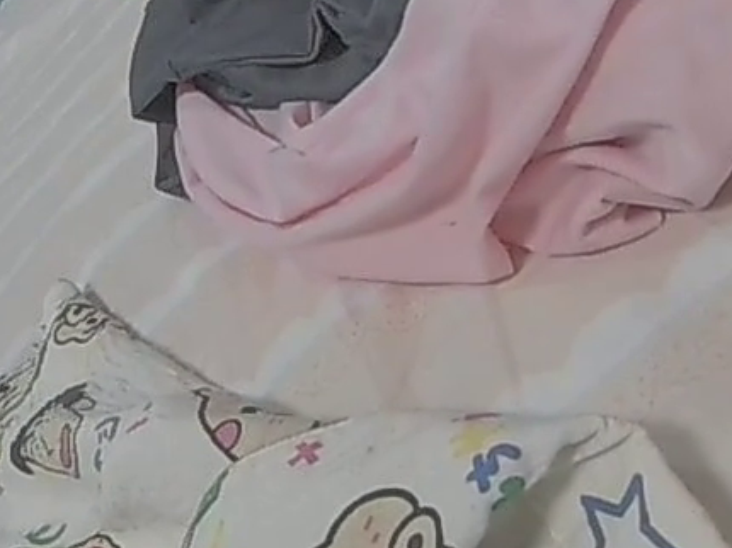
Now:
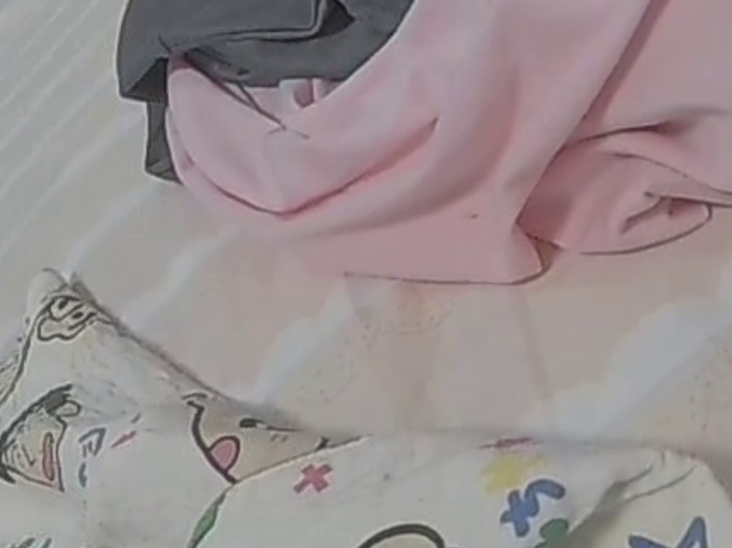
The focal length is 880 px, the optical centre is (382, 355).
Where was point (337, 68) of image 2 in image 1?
[332, 92]
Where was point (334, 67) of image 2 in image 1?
[329, 90]
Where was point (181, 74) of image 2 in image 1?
[189, 96]
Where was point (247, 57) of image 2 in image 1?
[250, 81]
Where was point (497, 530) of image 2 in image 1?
[464, 488]
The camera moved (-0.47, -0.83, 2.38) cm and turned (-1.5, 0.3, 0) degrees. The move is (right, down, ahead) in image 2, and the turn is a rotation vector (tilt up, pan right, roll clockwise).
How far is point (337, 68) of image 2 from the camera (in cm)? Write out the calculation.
Same point in image 1: (332, 92)
Lens distortion: small
Corrected for the turn = (332, 92) rotated by (1.5, -0.3, 0) degrees = (327, 67)
Shift in x = 327 - 337 = -10 px
Pixels from centre = 327 - 382 = -55 px
Depth = (focal length × move right - pixels from centre × move ahead) / shift = (880 × (-0.47) - (-55) × 2.38) / (-10) = (-413.6 - (-130.9)) / (-10) = -282.7 / (-10) = 28.3 cm
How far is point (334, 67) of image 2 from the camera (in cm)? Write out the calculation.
Same point in image 1: (329, 90)
Lens distortion: too large to triangulate
Depth by eye ≈ 27.8 cm
